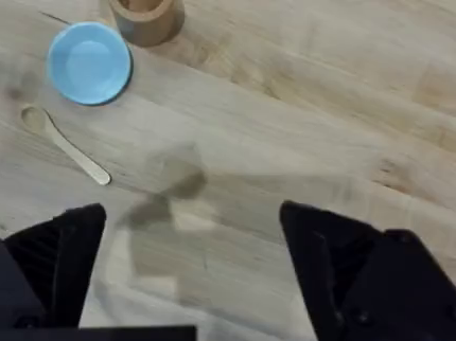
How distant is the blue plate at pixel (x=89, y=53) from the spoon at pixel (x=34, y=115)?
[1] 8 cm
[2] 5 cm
[1]
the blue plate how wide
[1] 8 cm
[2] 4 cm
[1]
